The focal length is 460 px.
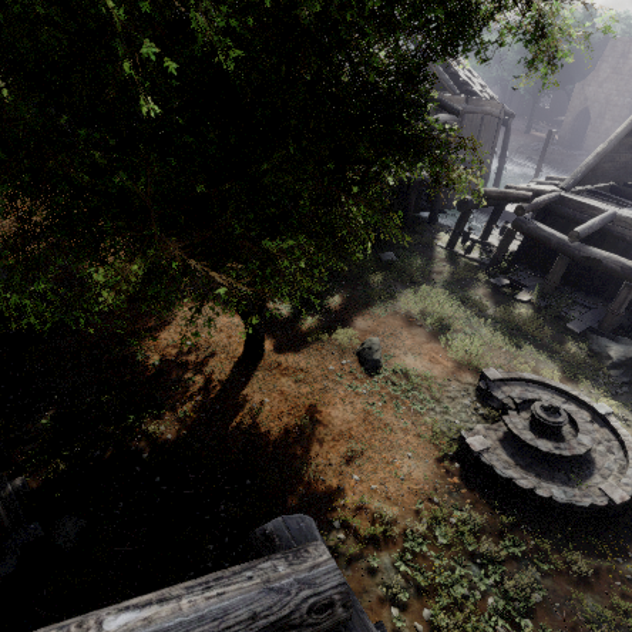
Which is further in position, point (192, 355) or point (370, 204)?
point (192, 355)

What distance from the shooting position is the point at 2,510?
6572 millimetres

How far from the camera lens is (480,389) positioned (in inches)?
453

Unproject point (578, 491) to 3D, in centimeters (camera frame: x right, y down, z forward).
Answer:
(529, 354, 881)

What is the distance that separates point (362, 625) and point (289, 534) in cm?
63

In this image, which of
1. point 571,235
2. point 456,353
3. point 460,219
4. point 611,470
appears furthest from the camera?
point 460,219

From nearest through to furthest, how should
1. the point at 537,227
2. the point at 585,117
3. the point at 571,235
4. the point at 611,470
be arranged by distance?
the point at 611,470 < the point at 571,235 < the point at 537,227 < the point at 585,117

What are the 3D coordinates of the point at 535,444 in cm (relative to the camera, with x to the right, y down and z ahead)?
(468, 274, 936)

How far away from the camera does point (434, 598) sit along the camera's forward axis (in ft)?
23.6

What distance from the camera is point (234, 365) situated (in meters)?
11.4

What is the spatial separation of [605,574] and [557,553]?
845 millimetres

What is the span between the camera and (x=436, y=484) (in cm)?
899

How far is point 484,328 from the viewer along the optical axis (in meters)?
14.3

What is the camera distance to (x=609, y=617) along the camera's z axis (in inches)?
283

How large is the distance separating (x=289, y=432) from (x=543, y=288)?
11.0 m

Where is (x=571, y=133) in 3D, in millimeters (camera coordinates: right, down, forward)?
(25775, -18421, 44204)

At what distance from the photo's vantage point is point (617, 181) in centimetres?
1989

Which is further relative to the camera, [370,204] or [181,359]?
[181,359]

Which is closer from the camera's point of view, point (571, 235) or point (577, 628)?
point (577, 628)

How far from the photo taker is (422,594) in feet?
23.8

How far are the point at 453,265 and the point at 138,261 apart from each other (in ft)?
50.8

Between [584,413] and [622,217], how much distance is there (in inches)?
333

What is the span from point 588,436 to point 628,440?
1188mm
